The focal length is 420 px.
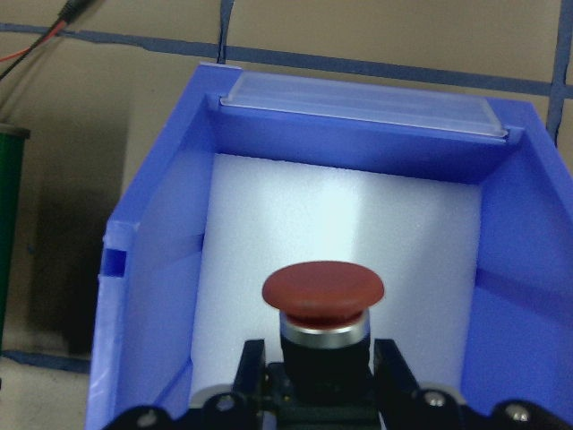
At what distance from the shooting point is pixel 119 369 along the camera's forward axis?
0.16 metres

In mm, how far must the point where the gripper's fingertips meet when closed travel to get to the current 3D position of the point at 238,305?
118

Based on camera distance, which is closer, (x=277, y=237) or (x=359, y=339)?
(x=359, y=339)

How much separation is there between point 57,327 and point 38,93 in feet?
0.57

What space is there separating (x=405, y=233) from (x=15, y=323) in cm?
28.6

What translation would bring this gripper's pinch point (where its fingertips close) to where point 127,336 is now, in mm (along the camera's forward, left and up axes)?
(6, 76, 9)

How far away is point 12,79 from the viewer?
0.31 m

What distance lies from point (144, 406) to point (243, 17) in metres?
0.27

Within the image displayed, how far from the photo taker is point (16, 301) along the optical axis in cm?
30.5

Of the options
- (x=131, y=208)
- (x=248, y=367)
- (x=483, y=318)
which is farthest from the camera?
(x=483, y=318)

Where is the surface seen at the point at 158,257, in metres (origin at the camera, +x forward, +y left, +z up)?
(0.189, 0.059, -0.019)

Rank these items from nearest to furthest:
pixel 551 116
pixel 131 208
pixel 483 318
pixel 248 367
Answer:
pixel 248 367, pixel 131 208, pixel 483 318, pixel 551 116

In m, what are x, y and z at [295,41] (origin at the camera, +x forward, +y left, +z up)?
(0.297, -0.005, 0.124)

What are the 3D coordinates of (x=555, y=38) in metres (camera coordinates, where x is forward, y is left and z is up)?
(0.290, -0.187, 0.124)

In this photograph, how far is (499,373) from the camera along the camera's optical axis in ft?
0.73

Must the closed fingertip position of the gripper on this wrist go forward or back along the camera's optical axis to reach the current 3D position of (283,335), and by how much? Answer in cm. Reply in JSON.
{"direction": "back", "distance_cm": 2.1}

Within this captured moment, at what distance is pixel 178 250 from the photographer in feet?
0.71

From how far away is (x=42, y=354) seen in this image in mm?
305

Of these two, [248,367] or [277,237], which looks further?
[277,237]

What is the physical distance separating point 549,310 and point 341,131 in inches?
5.31

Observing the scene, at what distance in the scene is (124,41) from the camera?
30.2cm

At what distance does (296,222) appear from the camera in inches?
10.60

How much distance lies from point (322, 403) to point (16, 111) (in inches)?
12.07

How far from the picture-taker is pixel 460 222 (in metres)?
0.27

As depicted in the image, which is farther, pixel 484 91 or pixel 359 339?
pixel 484 91

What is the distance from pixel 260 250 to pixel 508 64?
0.22 metres

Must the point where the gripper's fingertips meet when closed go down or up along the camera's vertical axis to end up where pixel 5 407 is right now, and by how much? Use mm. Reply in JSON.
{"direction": "down", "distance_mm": 86}
